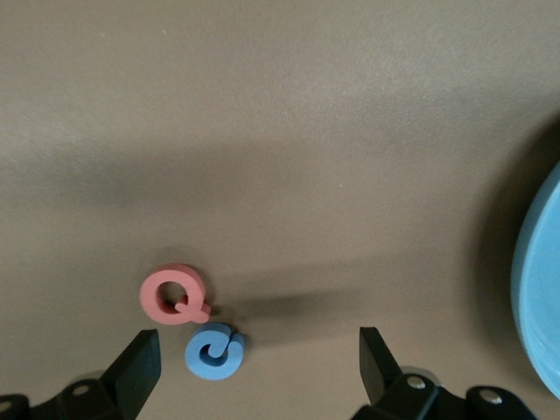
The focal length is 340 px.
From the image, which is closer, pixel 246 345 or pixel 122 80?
pixel 122 80

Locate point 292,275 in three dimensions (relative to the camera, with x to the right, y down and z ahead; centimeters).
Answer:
(0.6, 3.5, 18.6)

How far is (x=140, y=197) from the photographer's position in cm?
17.4

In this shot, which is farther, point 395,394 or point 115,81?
point 115,81

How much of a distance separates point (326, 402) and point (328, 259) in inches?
3.64

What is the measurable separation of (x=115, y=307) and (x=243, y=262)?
76mm

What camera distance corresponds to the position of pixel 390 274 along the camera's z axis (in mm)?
188

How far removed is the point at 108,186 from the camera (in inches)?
6.77

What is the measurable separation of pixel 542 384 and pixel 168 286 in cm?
23.2

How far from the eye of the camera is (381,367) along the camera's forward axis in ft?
0.378

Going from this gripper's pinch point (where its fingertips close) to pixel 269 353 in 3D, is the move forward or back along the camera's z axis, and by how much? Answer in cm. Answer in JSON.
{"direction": "forward", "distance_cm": 3.3}

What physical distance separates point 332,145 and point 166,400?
0.581ft

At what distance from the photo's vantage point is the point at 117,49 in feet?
0.518

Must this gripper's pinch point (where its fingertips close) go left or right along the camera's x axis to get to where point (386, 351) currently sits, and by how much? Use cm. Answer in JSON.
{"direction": "right", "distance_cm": 5.0}

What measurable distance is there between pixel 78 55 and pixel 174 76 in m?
0.045

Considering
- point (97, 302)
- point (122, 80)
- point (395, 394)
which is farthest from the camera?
point (97, 302)

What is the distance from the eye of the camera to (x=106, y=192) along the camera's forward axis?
17.3cm

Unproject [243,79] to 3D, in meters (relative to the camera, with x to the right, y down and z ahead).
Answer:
(-0.018, -0.064, 0.163)

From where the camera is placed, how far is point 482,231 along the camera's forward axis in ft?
0.603

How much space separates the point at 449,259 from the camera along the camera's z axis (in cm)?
18.7

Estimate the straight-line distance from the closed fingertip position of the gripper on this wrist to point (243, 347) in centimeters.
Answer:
3.4

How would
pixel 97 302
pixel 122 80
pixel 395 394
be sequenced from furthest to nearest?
pixel 97 302 > pixel 122 80 > pixel 395 394

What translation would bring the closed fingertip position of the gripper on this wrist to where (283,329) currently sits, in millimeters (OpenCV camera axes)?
(11, 8, 30)

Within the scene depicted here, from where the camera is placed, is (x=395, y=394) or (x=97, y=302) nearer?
(x=395, y=394)

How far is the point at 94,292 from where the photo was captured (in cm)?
18.5

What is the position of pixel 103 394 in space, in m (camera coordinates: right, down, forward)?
(-0.054, 0.056, 0.102)

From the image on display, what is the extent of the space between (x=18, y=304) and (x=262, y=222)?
0.142 m
